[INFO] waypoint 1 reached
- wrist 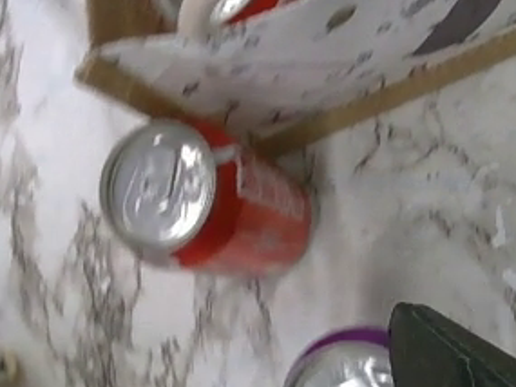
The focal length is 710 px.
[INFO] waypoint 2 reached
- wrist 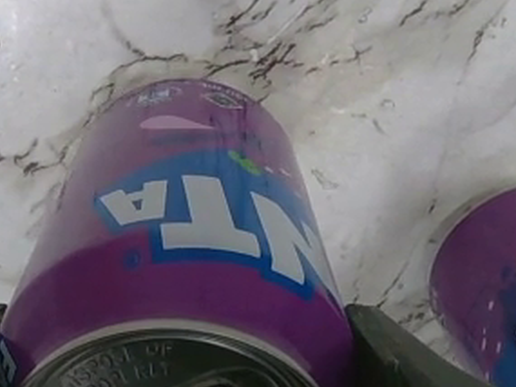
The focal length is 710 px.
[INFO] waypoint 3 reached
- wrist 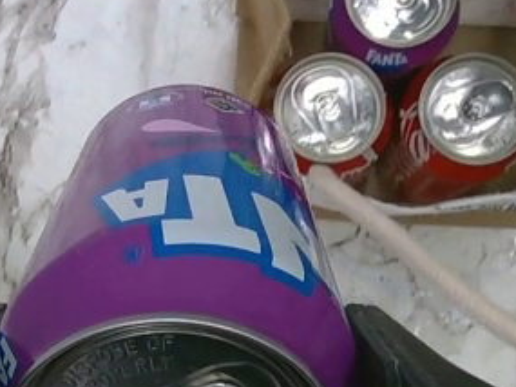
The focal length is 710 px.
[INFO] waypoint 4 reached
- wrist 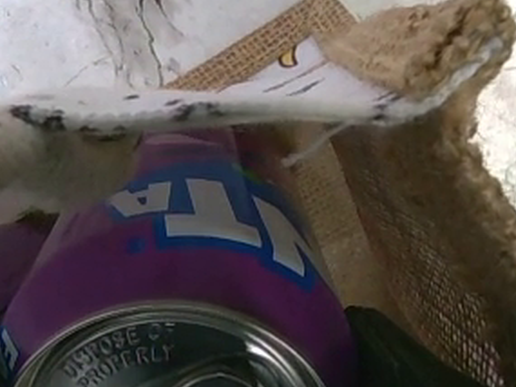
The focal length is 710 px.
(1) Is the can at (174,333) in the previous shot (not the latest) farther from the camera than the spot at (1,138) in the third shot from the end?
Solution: Nope.
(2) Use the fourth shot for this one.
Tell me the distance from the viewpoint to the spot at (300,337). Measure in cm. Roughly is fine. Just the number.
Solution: 11
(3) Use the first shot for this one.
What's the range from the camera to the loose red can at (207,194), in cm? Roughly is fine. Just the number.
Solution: 28
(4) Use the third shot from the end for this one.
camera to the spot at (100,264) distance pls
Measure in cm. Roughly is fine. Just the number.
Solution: 11
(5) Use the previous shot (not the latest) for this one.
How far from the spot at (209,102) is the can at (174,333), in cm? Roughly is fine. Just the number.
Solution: 9
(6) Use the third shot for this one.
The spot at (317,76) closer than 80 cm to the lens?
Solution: Yep.
